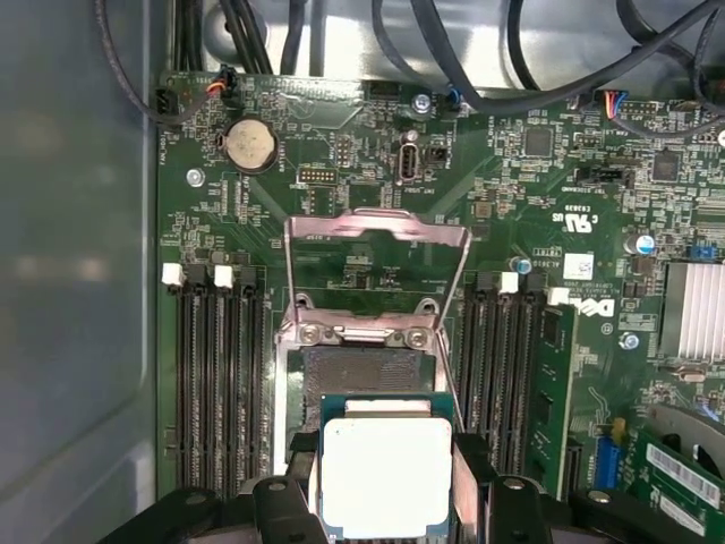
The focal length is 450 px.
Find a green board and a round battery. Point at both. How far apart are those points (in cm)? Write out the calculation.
Green board: at (532, 217), depth ≈ 19.8 cm
Round battery: at (250, 143), depth ≈ 18.6 cm
Difference across the image ≈ 12.5 cm
Depth difference = 19.8 - 18.6 = 1.2 cm
Distance = √(difference across the image² + depth difference²) = √(12.5² + 1.2²) = 12.6 cm
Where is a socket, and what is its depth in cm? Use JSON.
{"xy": [357, 375], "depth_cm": 19.9}
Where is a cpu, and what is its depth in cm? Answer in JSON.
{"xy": [385, 477], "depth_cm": 14.3}
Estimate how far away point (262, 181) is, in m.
0.19
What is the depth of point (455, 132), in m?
0.19
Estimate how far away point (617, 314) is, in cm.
20.3
